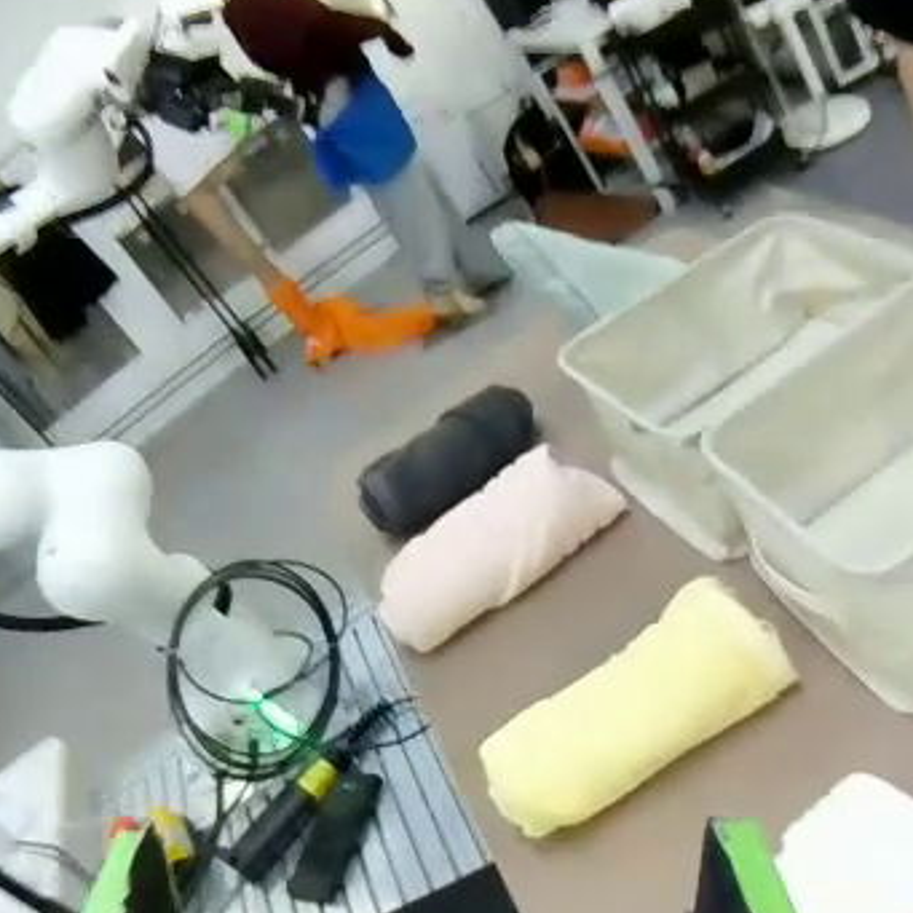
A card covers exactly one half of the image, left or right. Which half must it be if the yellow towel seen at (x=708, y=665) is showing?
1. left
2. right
1
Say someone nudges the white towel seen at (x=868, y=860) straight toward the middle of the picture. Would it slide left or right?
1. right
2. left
2
